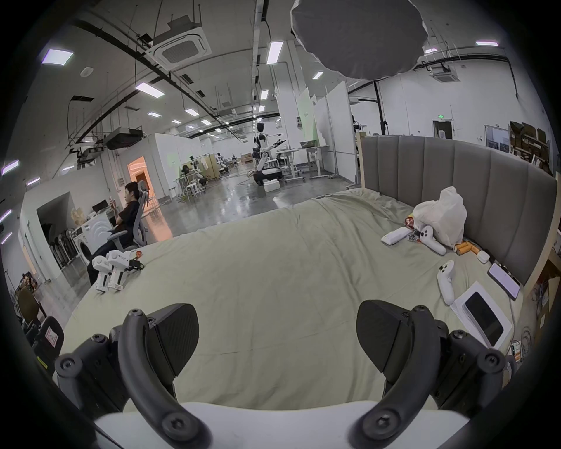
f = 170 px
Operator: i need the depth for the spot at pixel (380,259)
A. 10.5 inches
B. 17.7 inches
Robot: B. 17.7 inches
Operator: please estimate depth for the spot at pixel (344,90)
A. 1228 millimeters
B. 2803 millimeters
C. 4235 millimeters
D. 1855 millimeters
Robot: D. 1855 millimeters
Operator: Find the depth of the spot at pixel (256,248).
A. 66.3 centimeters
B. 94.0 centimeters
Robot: A. 66.3 centimeters
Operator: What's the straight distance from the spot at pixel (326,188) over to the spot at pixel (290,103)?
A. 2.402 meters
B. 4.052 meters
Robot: B. 4.052 meters
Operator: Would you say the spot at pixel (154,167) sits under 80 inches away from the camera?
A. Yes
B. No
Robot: B. No
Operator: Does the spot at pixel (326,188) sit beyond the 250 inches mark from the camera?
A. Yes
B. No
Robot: B. No
